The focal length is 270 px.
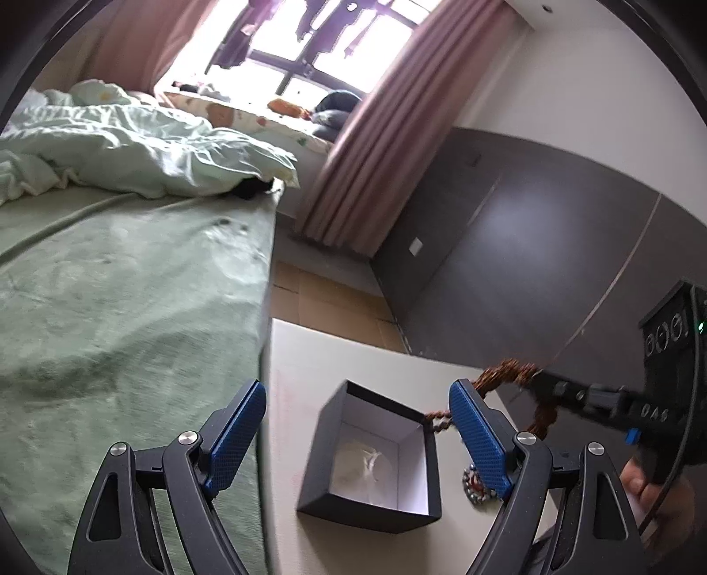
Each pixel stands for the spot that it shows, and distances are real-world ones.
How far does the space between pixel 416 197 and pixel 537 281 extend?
107.1 cm

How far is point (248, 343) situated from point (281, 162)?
603mm

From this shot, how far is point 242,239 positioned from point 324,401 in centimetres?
35.0

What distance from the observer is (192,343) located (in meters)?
0.243

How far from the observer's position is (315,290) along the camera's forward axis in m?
1.329

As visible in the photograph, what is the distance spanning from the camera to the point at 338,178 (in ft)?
4.804

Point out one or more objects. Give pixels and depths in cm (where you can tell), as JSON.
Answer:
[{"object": "dark wall", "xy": [530, 266], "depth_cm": 81.9}, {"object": "crumpled clear plastic bag", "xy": [363, 460]}, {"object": "white table", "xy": [309, 354], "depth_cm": 32.8}, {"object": "bracelet", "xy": [508, 372]}]

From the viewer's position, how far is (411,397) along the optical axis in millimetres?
358

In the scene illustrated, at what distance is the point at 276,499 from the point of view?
170 millimetres

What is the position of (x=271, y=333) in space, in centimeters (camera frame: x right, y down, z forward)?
(-10.3, 3.2, 32.2)

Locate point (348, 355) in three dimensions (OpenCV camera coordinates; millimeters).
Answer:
(-9, 65, 364)

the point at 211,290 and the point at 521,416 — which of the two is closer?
the point at 211,290

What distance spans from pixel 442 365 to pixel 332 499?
36.5 centimetres

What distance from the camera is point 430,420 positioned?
0.250 m

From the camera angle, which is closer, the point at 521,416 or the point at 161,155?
the point at 161,155

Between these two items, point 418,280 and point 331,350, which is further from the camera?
point 418,280

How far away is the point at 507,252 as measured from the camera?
926 mm

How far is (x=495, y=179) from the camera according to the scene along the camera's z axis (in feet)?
3.454
